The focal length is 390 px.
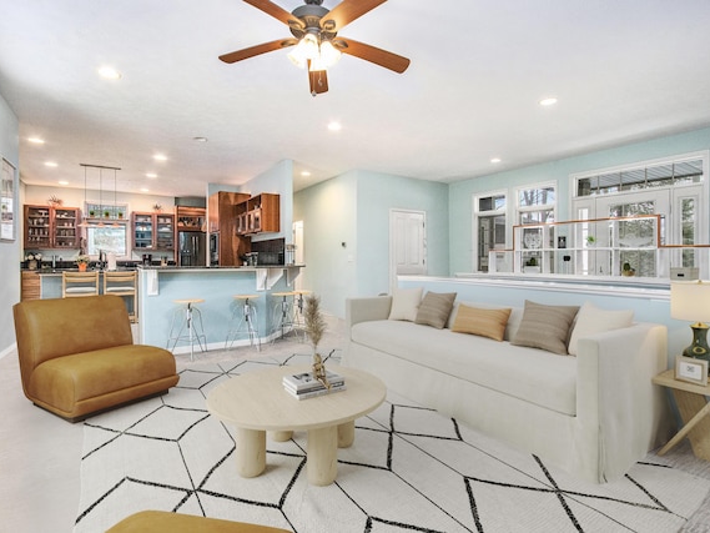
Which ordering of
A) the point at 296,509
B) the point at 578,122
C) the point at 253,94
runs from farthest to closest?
the point at 578,122 → the point at 253,94 → the point at 296,509

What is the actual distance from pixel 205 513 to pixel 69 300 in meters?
2.31

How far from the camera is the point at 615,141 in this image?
5335 millimetres

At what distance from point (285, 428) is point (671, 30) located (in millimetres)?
3667

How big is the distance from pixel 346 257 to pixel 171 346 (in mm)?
3438

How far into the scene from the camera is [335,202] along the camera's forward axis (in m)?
7.62

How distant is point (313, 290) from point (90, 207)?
5731 mm

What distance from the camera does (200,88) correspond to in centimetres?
372

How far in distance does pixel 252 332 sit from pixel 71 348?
2.31 meters

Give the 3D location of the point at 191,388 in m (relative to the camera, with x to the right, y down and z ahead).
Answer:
(-1.40, 1.05, 3.40)

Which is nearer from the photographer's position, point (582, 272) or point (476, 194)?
point (582, 272)

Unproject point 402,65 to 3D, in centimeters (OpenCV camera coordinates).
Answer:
(32, -132, 255)

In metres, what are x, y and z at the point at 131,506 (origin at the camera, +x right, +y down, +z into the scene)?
(-1.01, 1.09, 1.80)

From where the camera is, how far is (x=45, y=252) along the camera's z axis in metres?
9.00

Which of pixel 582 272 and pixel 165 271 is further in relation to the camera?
pixel 582 272

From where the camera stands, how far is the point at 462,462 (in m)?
2.15

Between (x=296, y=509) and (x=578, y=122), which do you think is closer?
(x=296, y=509)

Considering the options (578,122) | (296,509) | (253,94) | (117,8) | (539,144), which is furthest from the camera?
(539,144)

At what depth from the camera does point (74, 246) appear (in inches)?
358

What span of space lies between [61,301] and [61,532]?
6.77 ft

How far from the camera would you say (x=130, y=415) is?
284 centimetres

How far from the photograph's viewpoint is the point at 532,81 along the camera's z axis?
3.53m

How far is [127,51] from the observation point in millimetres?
3097
